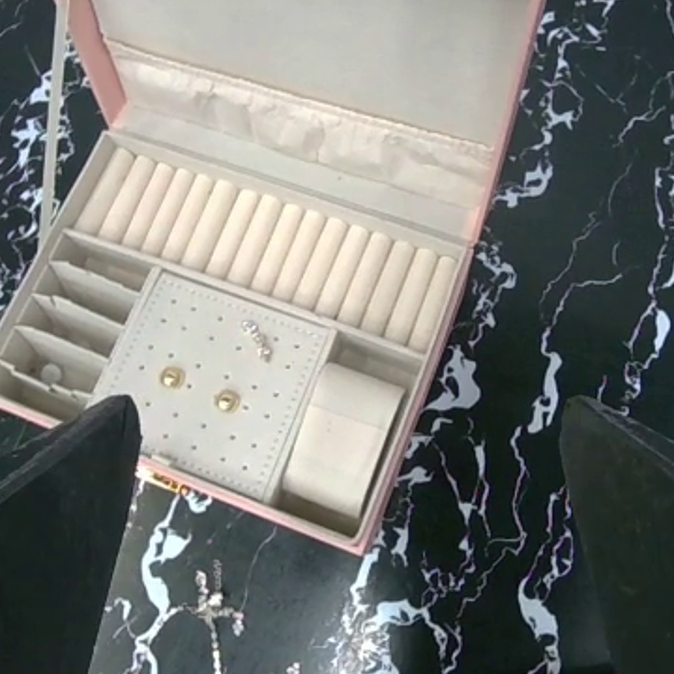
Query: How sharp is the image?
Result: Somewhat soft and blurry
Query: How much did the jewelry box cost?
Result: I can't tell the jewelry box's price from the photo.
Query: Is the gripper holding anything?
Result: No, there is nothing between the gripper's two dark fingers.
Query: How far does the box located at (276,27) sit to either side of the jaws, in centimetres? No need to be exact. Leave out the unit. Count left as positive.
Result: +3
